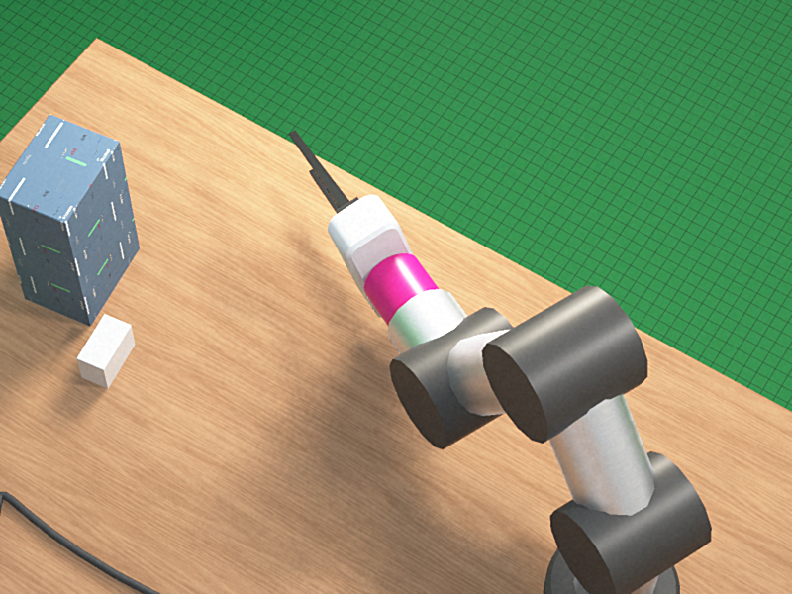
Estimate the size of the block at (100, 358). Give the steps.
Real span ~ 5.8 cm
Opposite edges: (88, 380), (123, 322)
Span in pixels = sqrt((123 - 88)**2 + (380 - 322)**2) = 68 px
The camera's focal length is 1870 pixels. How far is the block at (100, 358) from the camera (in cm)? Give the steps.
Depth = focal length * real span / span in pixels = 1870 * 5.8 / 68 = 159.5 cm
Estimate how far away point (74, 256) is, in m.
1.554
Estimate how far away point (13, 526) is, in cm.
155.0
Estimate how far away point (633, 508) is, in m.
1.362
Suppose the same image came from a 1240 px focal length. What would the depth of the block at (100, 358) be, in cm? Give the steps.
Depth = focal length * real span / span in pixels = 1240 * 5.8 / 68 = 105.8 cm
